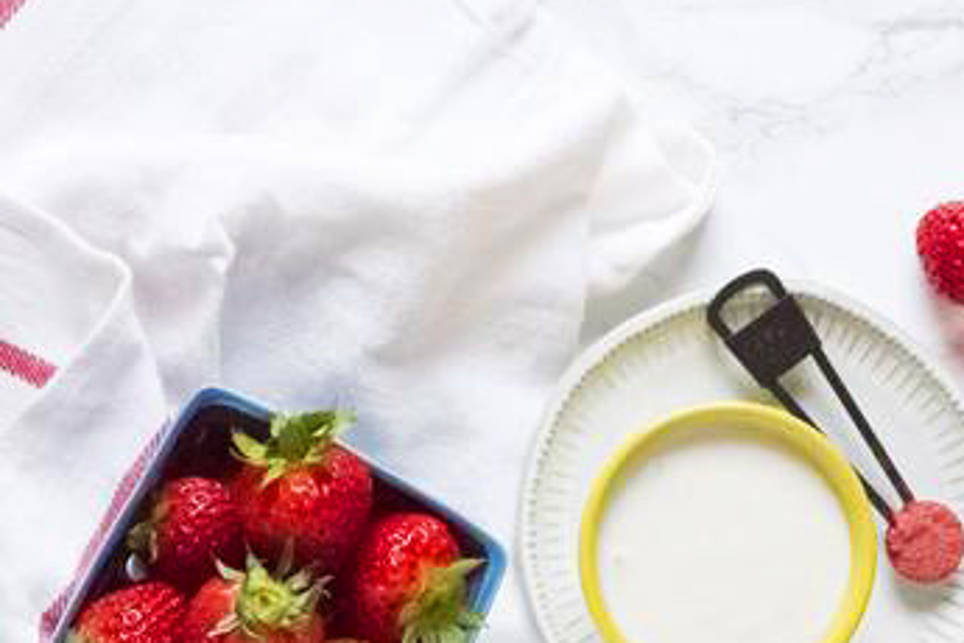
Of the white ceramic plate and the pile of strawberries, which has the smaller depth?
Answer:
pile of strawberries
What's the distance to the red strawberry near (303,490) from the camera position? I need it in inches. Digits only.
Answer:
30.9
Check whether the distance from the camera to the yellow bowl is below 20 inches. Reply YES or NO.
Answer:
NO.
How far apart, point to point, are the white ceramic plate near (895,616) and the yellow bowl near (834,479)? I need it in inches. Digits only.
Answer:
2.2
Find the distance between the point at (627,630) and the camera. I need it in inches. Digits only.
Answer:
33.8
